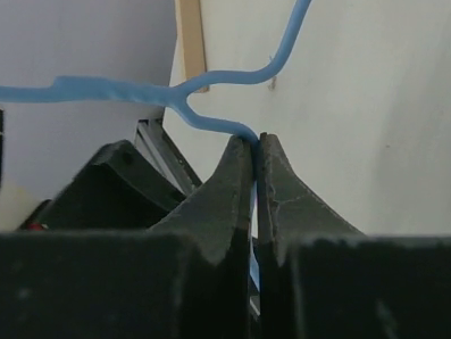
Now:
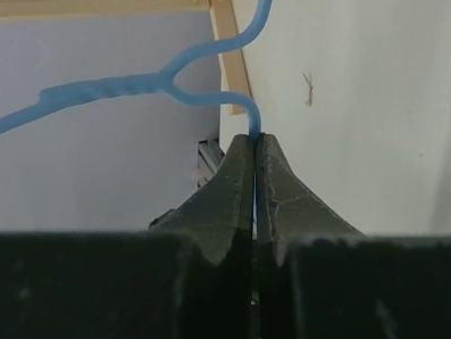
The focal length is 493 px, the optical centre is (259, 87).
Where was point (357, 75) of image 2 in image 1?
[328, 63]
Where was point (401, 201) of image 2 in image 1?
[359, 191]
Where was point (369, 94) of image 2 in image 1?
[339, 83]
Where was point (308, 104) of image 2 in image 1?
[270, 88]
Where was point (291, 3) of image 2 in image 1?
out of view
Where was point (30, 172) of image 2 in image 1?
out of view
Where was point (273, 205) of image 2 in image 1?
on the gripper
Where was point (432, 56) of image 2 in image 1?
[412, 50]
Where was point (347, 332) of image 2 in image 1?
on the gripper
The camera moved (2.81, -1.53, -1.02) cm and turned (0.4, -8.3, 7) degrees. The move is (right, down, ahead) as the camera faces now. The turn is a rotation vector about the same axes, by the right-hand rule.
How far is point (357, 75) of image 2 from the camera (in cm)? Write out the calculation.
Match in image 1: (328, 63)
Lens distortion: small
With the camera's turn undone = (328, 63) rotated by (-0.4, 8.3, -7) degrees = (399, 53)
Shift in x = 399 - 357 = 42 px
Pixels from centre = 399 - 259 = 140 px
Depth = (focal length × move right - pixels from centre × move ahead) / shift = (493 × 2.81 - 140 × (-1.02)) / 42 = (1385.33 - (-142.8)) / 42 = 1528.13 / 42 = 36.4 cm
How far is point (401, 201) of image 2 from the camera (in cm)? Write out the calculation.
Match in image 1: (359, 191)
Lens distortion: small
With the camera's turn undone = (359, 191) rotated by (-0.4, 8.3, -7) degrees = (449, 181)
Shift in x = 449 - 401 = 48 px
Pixels from centre = 449 - 259 = 190 px
Depth = (focal length × move right - pixels from centre × move ahead) / shift = (493 × 2.81 - 190 × (-1.02)) / 48 = (1385.33 - (-193.8)) / 48 = 1579.13 / 48 = 32.9 cm
